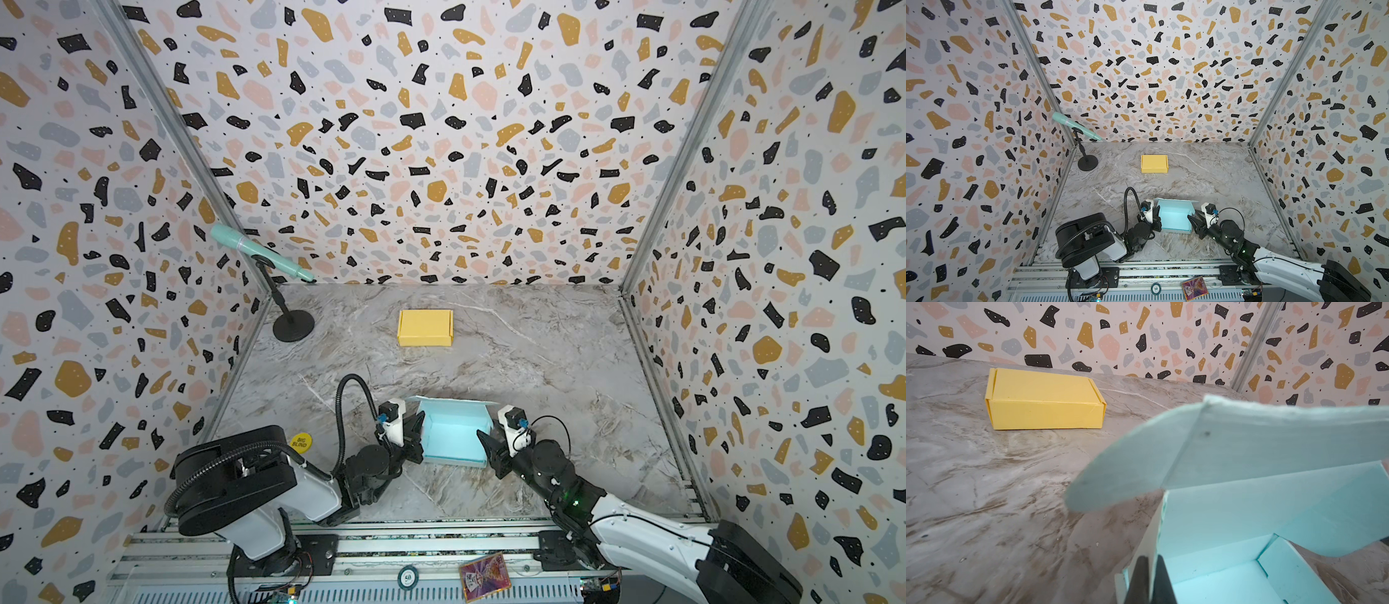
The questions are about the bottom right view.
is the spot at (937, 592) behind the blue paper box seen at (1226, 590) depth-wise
no
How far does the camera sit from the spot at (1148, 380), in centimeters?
59.7
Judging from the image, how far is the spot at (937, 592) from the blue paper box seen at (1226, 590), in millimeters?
225
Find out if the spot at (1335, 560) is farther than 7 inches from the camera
yes
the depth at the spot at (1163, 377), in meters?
0.666
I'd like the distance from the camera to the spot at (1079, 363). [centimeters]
54.0
